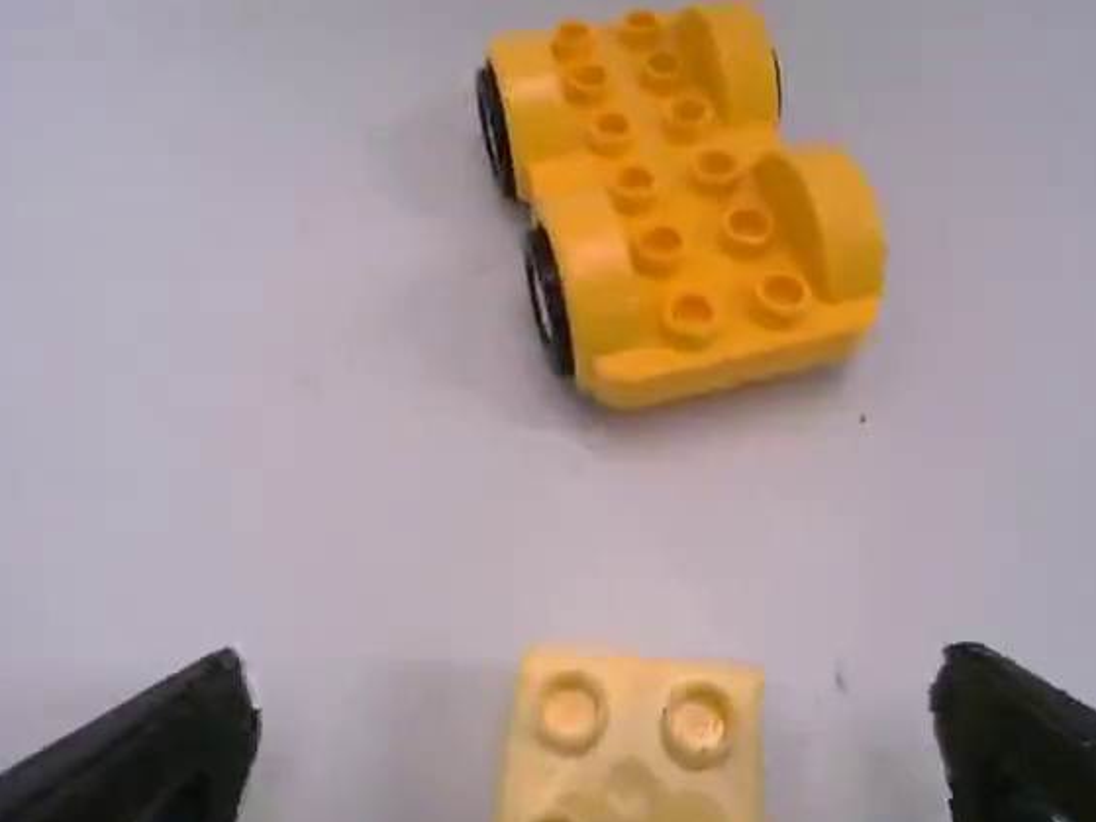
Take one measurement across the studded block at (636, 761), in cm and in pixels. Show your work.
True size ≈ 3.1 cm
Opposite edges: (504, 761), (761, 761)
Size in the image = 761 - 504 = 257 px
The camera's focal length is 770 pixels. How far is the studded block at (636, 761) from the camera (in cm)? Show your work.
Depth = focal length × true size / size in the image = 770 × 3.1 / 257 = 9.3 cm
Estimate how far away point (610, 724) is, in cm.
9.4
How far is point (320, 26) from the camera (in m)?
0.208
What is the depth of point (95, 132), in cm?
18.5
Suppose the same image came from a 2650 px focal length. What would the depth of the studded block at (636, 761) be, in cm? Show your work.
Depth = focal length × true size / size in the image = 2650 × 3.1 / 257 = 32.0 cm
